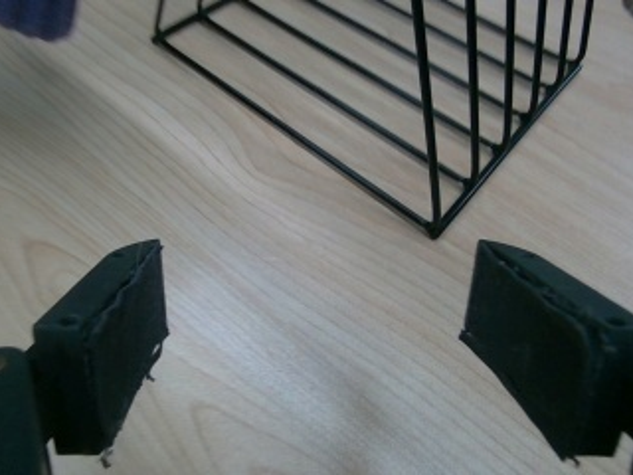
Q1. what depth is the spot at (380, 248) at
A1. 7.3 in.

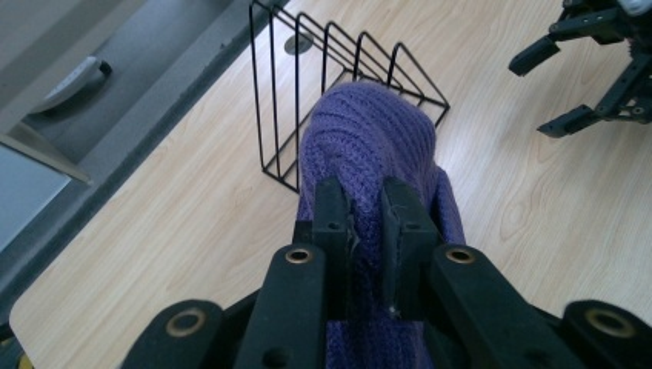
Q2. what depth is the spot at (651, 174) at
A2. 12.5 in.

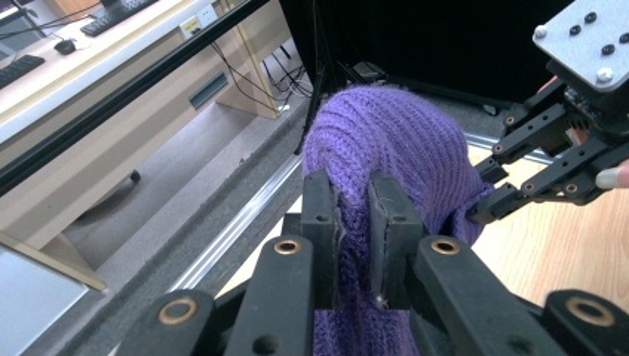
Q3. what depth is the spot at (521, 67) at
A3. 46.2 in.

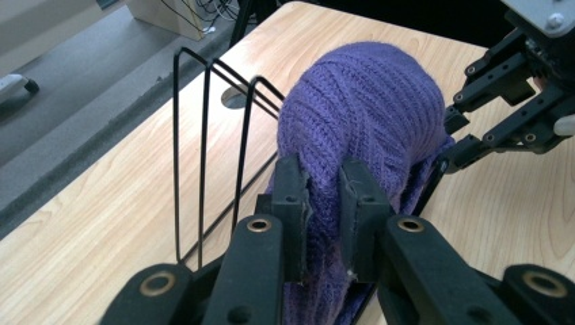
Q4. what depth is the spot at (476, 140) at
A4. 8.1 in.

